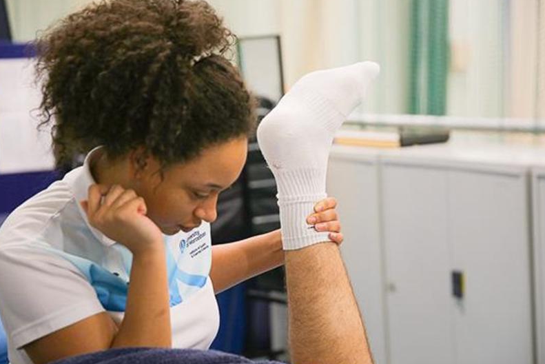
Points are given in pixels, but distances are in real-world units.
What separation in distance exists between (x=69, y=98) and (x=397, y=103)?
6.94 ft

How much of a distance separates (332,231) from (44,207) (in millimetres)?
476

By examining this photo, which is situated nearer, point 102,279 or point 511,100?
point 102,279

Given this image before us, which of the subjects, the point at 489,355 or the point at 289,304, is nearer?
the point at 289,304

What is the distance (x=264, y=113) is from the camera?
3.16 metres

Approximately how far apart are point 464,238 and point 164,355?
1.65m

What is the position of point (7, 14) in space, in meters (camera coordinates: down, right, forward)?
(-0.43, -0.68, 2.58)

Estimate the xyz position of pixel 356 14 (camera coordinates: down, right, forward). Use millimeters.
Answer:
(-537, 270, 3213)

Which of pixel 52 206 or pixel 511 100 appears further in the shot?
pixel 511 100

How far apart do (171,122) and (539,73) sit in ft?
5.62

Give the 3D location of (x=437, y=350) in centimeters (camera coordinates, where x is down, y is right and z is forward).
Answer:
(46, 45, 274)

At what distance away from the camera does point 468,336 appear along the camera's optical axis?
262cm

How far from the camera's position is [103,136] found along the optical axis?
1142 millimetres

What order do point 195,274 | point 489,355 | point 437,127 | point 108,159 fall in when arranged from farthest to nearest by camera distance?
1. point 437,127
2. point 489,355
3. point 195,274
4. point 108,159

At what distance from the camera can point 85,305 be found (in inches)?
44.4

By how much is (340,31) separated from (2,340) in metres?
1.93

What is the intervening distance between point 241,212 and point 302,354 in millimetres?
1752

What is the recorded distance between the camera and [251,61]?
3.22 meters

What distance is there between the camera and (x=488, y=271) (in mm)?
2537

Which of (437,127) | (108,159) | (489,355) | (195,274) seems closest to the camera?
(108,159)

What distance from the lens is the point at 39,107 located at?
3.98 feet

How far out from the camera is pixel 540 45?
2579 mm

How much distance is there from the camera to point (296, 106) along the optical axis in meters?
1.53
